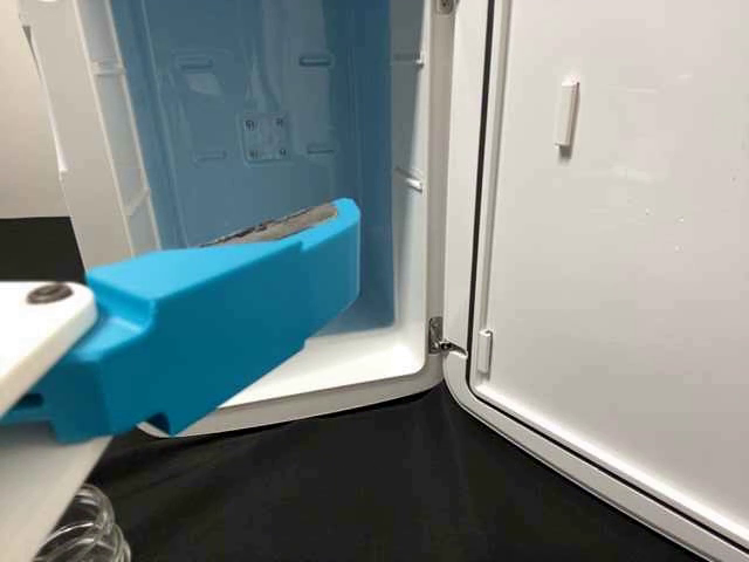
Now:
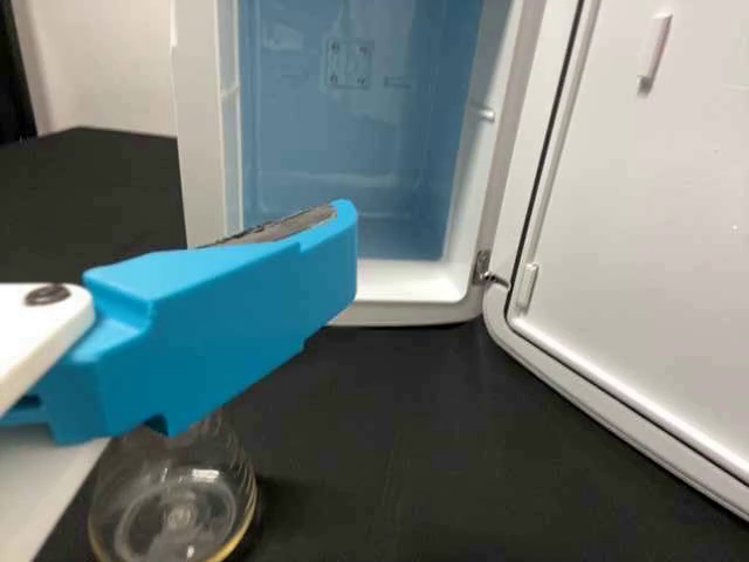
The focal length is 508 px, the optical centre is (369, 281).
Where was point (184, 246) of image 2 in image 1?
hidden
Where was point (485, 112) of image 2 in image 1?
[412, 182]
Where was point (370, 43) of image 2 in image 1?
[285, 115]
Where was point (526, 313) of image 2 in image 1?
[488, 379]
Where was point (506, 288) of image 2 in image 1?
[464, 355]
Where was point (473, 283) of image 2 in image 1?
[430, 351]
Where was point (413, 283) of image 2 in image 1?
[369, 358]
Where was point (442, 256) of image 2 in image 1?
[395, 322]
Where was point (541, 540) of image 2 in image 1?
out of view
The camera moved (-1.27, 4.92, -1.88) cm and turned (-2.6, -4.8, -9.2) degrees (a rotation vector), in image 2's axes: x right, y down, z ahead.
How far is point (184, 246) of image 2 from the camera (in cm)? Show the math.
Match in image 1: hidden, so can't triangulate
Depth by eye ≈ 58.2 cm
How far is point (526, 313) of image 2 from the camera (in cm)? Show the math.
Match in image 1: (488, 379)
Lens distortion: small
Without the rotation = (488, 379) rotated by (2.6, 4.8, 9.2) degrees = (517, 379)
Disparity in y = 379 - 313 = 66 px
Pixels from centre = 379 - 281 = 98 px
Depth = (focal length · move down - pixels from centre · move ahead) / disparity = (508 · 4.92 - 98 · (-1.88)) / 66 = (2499.36 - (-184.24)) / 66 = 2683.6 / 66 = 40.7 cm
